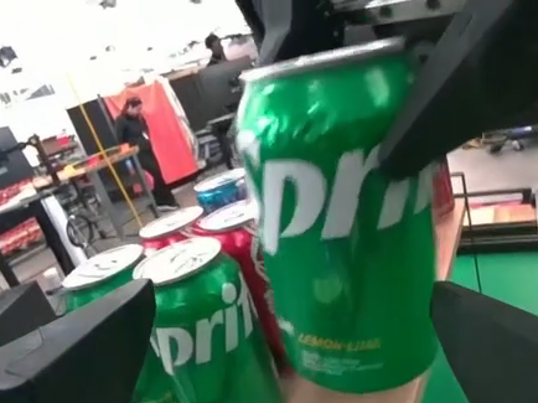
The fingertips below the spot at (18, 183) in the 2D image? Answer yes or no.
yes
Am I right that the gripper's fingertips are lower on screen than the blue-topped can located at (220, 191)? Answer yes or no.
yes
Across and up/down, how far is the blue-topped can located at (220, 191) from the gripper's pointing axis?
left 4.2 cm; down 3.1 cm
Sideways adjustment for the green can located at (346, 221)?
right 1.6 cm
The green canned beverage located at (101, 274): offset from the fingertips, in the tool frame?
left 10.6 cm; down 5.6 cm; forward 12.3 cm
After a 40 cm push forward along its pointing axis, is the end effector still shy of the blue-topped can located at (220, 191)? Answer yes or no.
no
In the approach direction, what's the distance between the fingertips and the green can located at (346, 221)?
about 1.4 cm
